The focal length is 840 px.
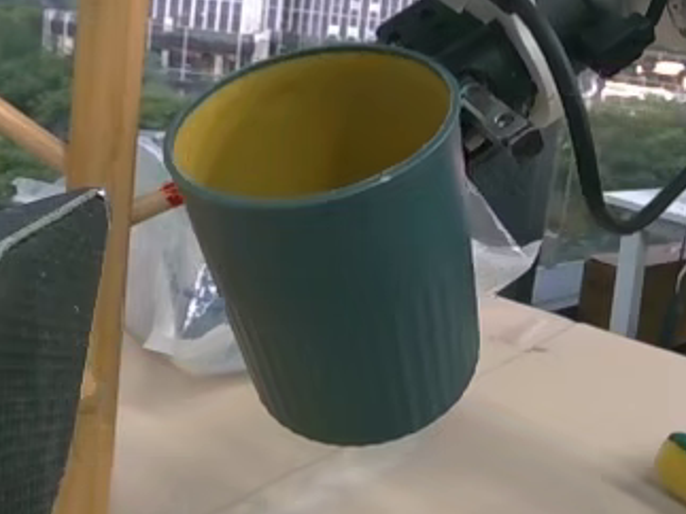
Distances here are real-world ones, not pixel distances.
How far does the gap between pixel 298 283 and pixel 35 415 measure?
0.138 metres

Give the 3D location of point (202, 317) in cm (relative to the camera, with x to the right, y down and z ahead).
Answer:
(-8.2, 3.5, 49.7)

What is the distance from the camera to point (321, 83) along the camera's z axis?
249 mm

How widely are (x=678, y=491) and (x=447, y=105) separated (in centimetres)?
33.9

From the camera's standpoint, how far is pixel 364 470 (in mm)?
470

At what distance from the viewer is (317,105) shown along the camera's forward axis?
0.253m

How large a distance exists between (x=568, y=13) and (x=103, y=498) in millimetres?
235

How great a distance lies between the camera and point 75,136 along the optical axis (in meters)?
0.235

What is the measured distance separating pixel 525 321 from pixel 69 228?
0.678 meters

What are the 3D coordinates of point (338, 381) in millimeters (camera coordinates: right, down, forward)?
(-1, 34, 238)

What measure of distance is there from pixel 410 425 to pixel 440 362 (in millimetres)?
24

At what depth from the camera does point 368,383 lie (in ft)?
0.782

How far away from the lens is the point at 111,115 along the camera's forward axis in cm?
23.4

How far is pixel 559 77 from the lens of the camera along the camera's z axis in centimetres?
27.1

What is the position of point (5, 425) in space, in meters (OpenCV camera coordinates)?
(-0.029, 0.014, 0.073)

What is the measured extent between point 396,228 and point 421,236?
10mm

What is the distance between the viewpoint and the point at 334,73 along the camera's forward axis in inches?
9.70

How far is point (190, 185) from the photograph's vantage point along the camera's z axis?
0.215 metres
